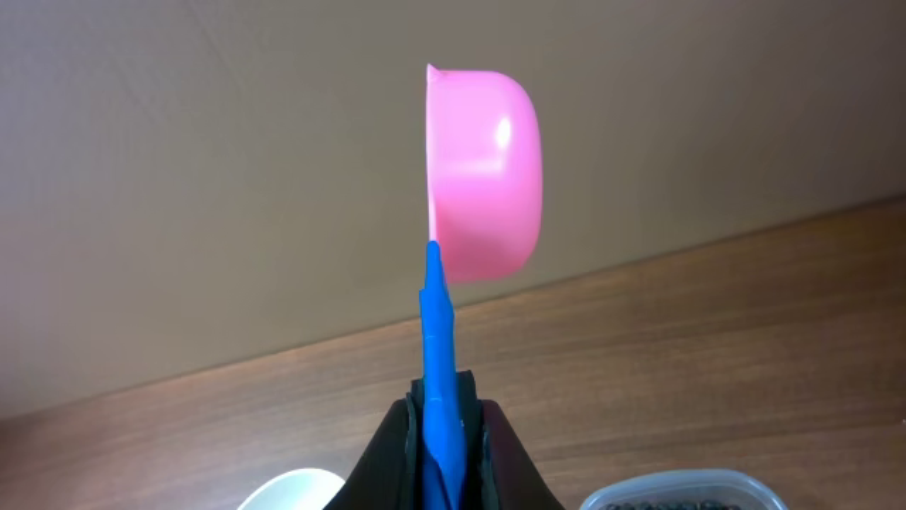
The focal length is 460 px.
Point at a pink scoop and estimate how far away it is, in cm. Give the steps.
Location: (483, 139)
Endpoints: (484, 71), (484, 279)
Apparent span = 279 − 71 = 208 px
Physical span ≈ 6.5 cm
Depth = focal length × physical span / apparent span = 460 × 6.5 / 208 = 14.4 cm
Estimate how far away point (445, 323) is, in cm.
9.3
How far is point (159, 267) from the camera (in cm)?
59.8
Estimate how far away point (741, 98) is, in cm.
46.2
